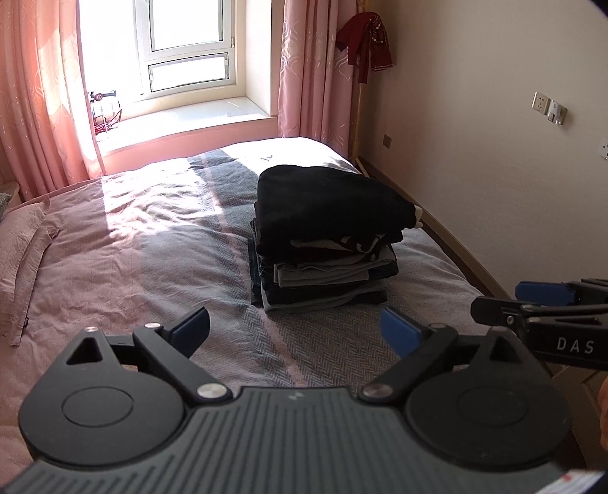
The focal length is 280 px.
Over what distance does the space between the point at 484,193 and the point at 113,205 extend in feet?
5.957

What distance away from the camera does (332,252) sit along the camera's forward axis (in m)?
0.519

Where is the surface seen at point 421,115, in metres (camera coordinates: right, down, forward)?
(0.839, -0.841, 1.614)

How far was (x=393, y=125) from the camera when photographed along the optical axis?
75.47 inches

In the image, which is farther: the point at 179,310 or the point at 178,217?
the point at 178,217

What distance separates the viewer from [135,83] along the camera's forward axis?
193.9 cm

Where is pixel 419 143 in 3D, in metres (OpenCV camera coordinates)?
(0.854, -0.683, 1.735)

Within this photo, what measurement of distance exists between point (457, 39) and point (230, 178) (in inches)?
57.47

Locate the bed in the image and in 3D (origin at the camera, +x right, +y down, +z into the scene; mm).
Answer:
(151, 274), at (-375, 81, 685)

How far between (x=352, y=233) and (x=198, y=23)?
98.57 inches

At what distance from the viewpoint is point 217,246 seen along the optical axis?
77.5 cm

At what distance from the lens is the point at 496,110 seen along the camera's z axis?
1.073 m

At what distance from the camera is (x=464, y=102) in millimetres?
1252

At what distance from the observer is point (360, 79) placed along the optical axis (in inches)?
65.61

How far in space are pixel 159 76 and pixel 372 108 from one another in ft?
6.100

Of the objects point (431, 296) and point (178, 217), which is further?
point (178, 217)

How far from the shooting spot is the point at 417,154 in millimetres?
1800

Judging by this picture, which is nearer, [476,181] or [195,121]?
[476,181]
